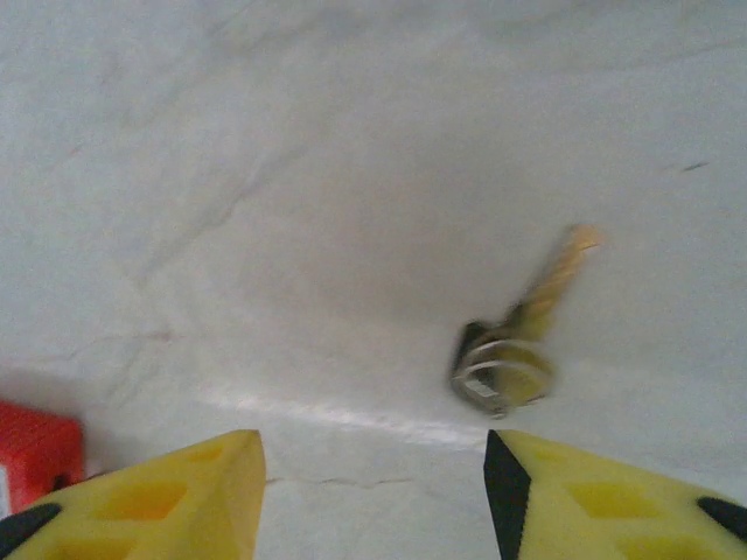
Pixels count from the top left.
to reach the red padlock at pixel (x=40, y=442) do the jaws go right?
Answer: no
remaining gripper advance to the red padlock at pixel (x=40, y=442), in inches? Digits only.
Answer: 1.3
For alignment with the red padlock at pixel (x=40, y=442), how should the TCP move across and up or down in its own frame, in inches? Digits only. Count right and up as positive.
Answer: [-3.9, -1.2]
